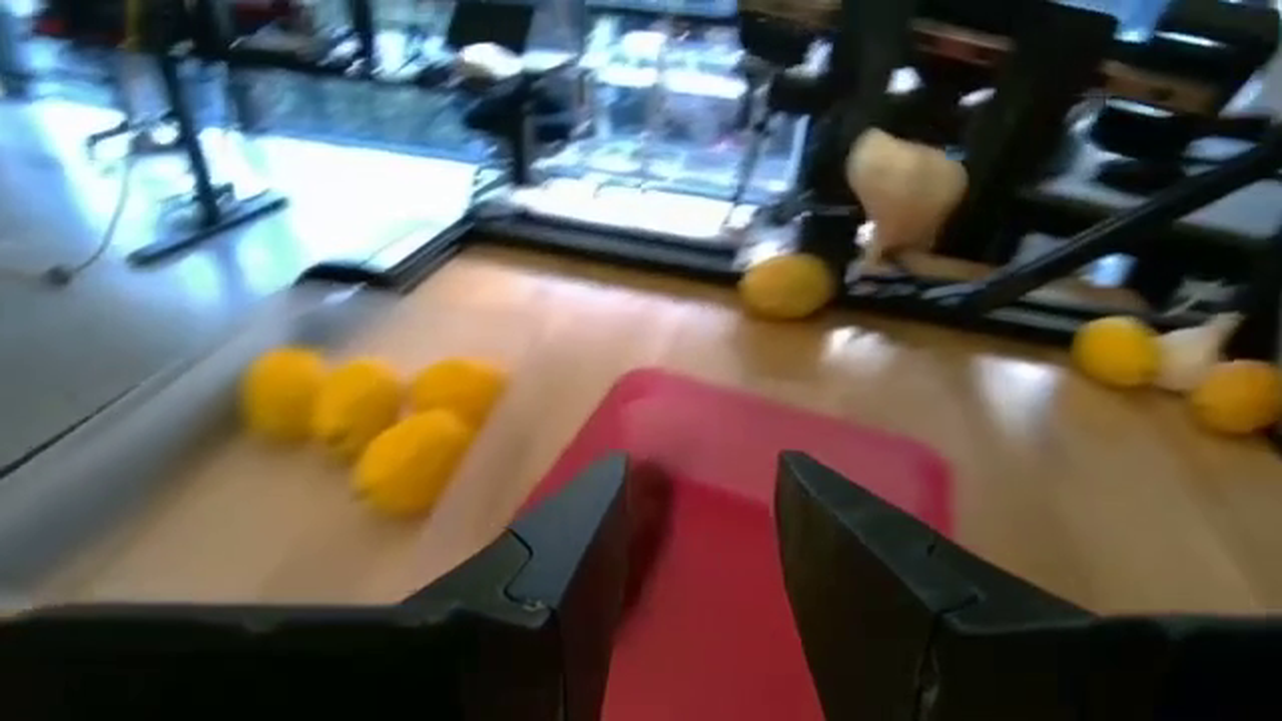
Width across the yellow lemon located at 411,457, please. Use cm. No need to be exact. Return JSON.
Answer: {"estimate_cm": 5}
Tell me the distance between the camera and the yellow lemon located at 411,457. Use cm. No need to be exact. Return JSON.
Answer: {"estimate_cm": 35}
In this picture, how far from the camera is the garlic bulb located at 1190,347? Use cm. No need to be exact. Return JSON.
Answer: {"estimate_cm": 53}
